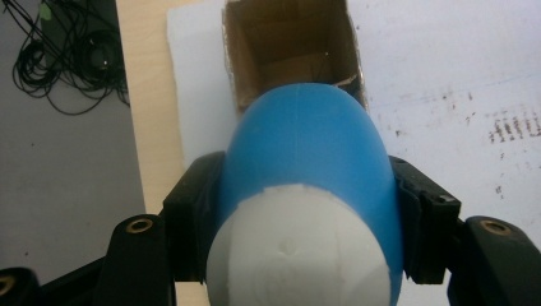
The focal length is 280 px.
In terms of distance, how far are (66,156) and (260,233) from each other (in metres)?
1.450

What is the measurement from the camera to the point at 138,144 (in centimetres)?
44.7

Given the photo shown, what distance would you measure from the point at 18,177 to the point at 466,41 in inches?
65.67

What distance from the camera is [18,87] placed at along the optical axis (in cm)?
124.9

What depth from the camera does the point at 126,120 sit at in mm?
1159

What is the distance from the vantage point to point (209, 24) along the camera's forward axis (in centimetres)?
41.7

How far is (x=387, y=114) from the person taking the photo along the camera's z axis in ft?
1.230

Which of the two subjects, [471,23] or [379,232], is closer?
[379,232]

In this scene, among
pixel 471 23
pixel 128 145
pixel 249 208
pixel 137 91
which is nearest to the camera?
pixel 249 208

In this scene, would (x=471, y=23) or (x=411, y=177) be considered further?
(x=471, y=23)

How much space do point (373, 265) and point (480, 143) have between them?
392 mm

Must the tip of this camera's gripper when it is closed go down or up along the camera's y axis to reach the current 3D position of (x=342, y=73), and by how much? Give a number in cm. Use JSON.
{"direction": "up", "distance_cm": 9.5}

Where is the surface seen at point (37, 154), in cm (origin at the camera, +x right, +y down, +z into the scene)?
(-104.3, 0.7, 122.7)

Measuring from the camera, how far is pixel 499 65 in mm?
358

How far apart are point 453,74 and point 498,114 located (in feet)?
0.248

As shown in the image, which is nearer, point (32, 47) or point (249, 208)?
point (249, 208)

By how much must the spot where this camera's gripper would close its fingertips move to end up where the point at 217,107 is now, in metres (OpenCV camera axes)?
(-0.089, -0.075, 0.297)

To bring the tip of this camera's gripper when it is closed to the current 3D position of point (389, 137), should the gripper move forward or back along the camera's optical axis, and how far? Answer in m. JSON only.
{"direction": "forward", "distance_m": 0.260}

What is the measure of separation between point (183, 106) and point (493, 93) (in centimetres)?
42.7

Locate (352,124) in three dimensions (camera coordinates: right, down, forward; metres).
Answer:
(0.026, -0.009, 0.087)

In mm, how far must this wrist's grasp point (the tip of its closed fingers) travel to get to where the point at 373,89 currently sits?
310

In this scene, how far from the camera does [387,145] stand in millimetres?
374

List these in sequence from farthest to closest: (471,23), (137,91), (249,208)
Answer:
(137,91), (471,23), (249,208)

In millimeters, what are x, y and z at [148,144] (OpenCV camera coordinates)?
(-196, -14, 444)

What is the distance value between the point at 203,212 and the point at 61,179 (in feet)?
4.738

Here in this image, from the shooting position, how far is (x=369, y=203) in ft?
0.248

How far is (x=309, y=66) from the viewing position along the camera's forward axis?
0.386m
